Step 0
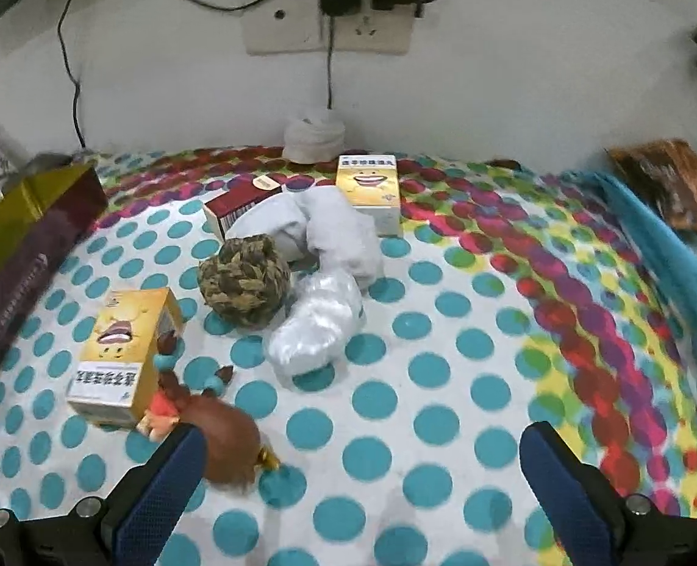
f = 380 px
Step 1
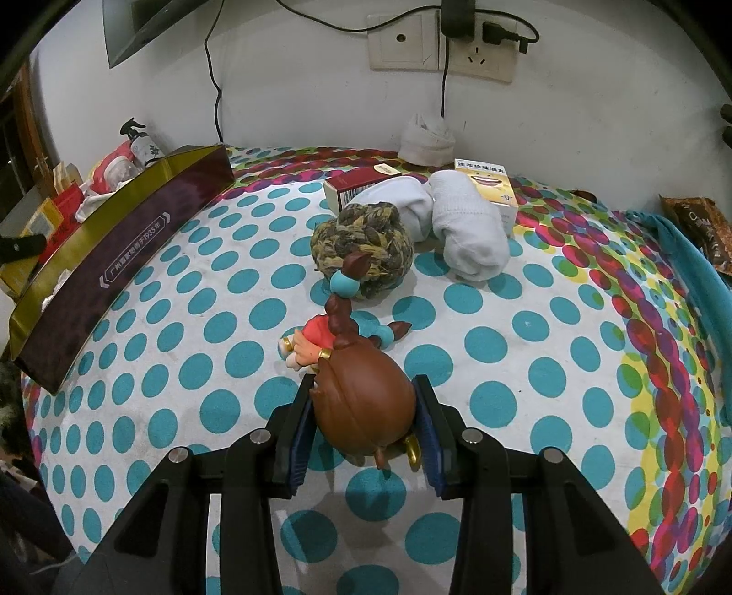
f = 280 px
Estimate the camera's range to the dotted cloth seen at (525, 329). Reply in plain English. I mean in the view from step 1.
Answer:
About 0.14 metres from the camera.
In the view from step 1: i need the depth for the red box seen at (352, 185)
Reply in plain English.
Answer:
The red box seen at (352, 185) sits about 0.21 metres away.
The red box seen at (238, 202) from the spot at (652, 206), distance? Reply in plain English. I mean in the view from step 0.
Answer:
Roughly 0.39 metres in a straight line.
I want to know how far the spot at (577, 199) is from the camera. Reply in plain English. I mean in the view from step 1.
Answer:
Around 0.25 metres.
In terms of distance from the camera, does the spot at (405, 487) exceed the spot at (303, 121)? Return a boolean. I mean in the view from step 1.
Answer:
False
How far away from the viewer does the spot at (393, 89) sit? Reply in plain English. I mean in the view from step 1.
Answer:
Depth: 0.27 metres.
